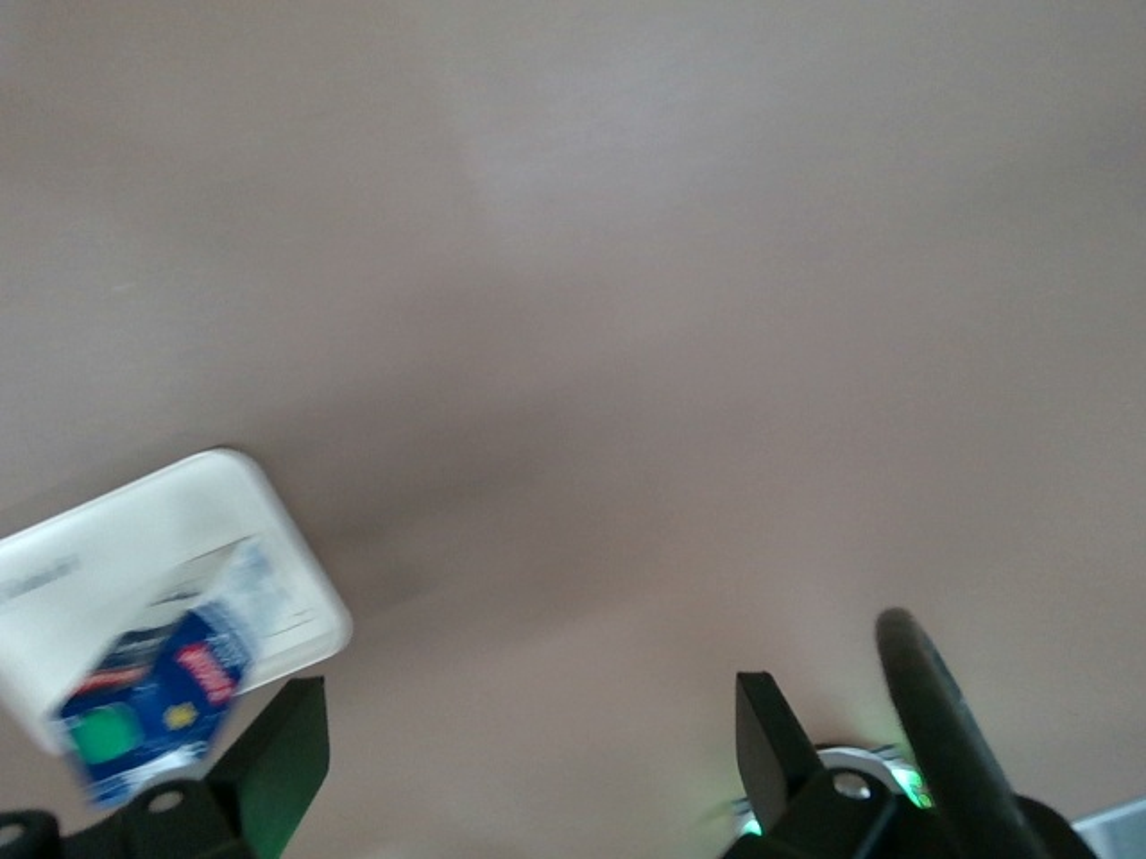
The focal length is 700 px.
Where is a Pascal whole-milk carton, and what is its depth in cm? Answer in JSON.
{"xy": [145, 714], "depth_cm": 42.0}
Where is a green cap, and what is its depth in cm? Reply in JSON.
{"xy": [104, 732], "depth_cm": 41.2}
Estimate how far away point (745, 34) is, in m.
0.518
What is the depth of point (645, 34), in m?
0.514
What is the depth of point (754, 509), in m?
0.642
